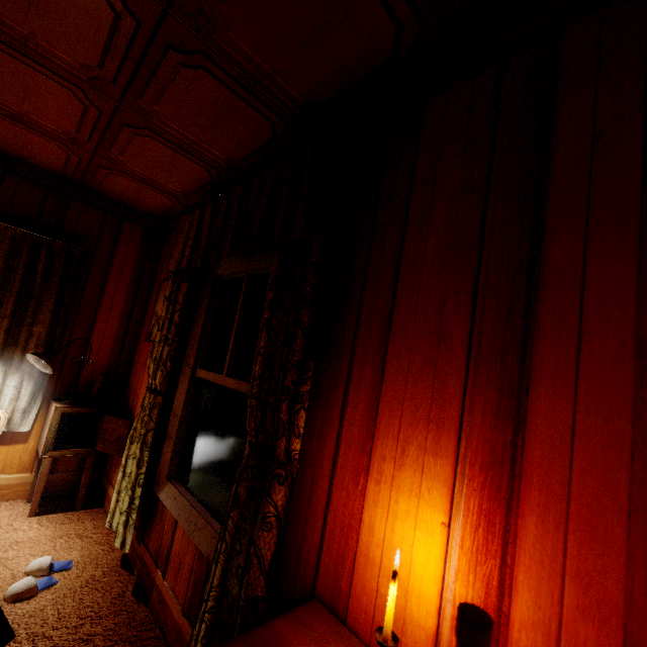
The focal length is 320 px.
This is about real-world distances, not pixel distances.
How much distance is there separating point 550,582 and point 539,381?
1.49ft

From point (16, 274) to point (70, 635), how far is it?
2.65m

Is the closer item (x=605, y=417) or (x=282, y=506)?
(x=605, y=417)

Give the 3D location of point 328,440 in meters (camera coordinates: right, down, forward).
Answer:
(0.02, 0.47, 1.29)

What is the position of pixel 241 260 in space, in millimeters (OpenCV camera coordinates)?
(-538, -413, 2113)

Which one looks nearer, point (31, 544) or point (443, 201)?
point (443, 201)

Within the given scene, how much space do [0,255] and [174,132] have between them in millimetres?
1958

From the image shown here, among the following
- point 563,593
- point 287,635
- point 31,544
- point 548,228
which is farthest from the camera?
point 31,544

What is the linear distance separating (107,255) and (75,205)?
511 mm

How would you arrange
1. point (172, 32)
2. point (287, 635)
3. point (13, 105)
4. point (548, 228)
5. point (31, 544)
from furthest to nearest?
point (31, 544), point (13, 105), point (172, 32), point (287, 635), point (548, 228)

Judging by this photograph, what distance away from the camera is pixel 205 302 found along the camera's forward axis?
7.80ft

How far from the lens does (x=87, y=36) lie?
1.50m

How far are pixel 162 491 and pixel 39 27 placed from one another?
2.58 meters

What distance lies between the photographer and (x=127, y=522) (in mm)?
2154

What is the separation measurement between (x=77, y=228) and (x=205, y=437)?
2.55 m

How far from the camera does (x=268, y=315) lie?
148 centimetres

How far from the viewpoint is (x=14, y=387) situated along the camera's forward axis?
9.02 ft

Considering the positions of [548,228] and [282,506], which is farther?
[282,506]

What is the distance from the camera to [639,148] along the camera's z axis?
0.80m

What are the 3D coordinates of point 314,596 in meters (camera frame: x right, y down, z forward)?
(-0.03, 0.99, 1.17)

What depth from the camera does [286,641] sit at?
948 millimetres

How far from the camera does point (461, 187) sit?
1128 mm

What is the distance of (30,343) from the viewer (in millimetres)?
2811
